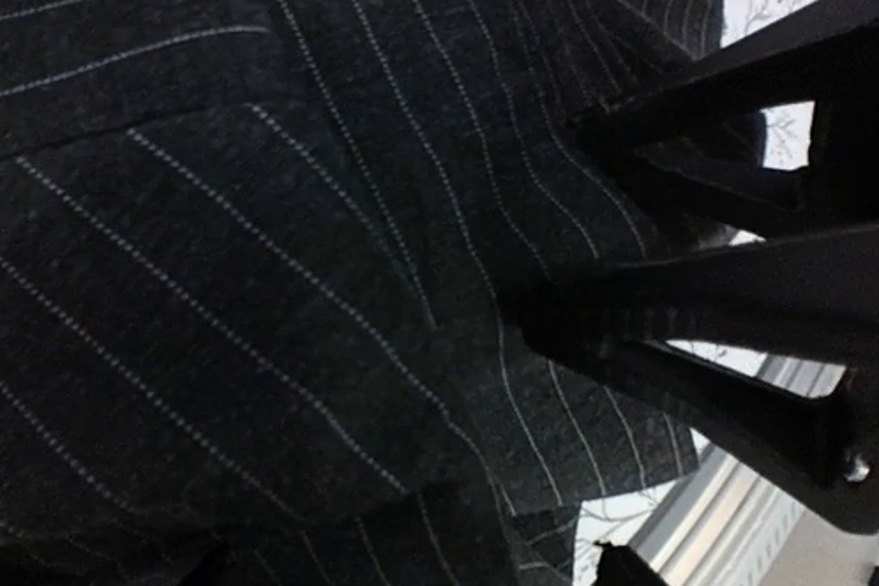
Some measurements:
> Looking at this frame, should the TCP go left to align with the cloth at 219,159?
yes
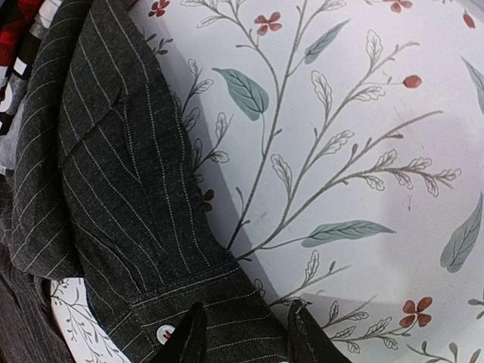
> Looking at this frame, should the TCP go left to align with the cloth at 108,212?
yes
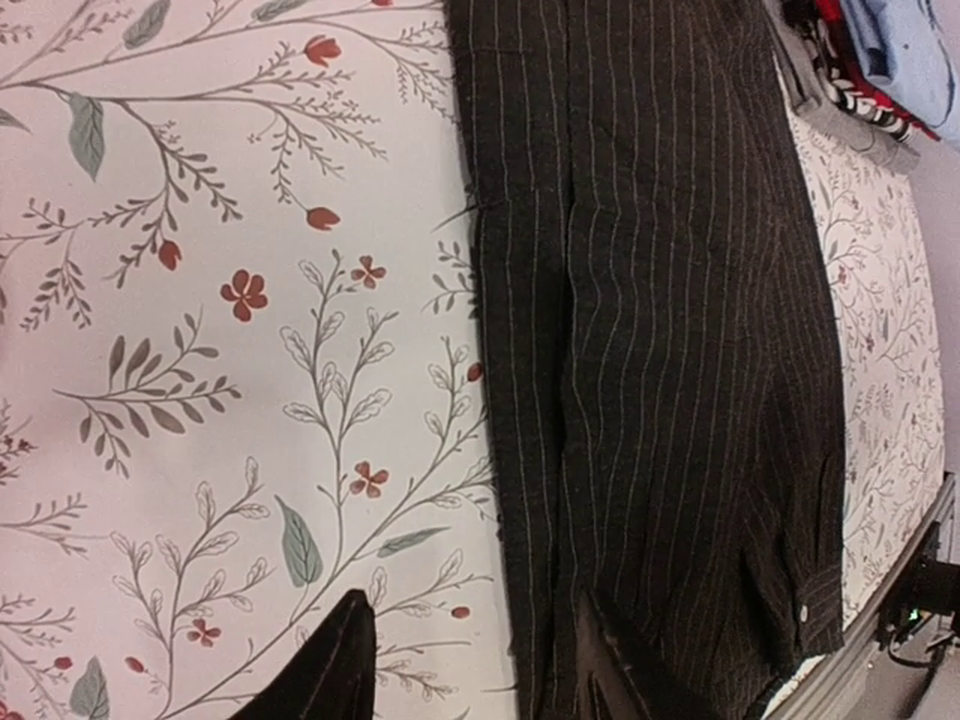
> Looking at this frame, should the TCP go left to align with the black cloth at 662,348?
no
